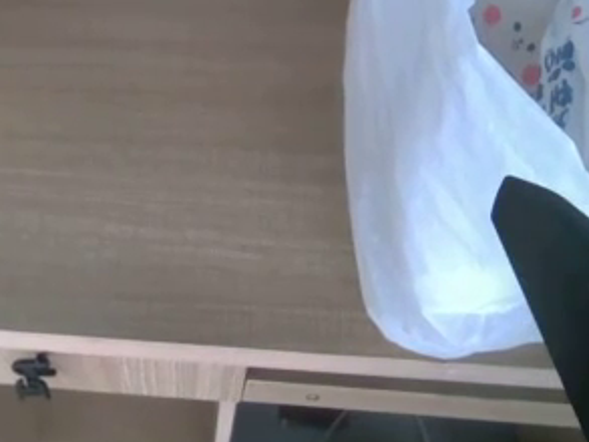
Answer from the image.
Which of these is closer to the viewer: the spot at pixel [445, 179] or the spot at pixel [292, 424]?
the spot at pixel [445, 179]
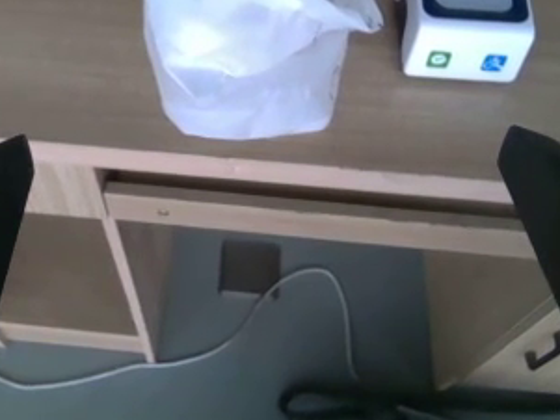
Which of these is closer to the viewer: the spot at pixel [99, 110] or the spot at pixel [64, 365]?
the spot at pixel [99, 110]
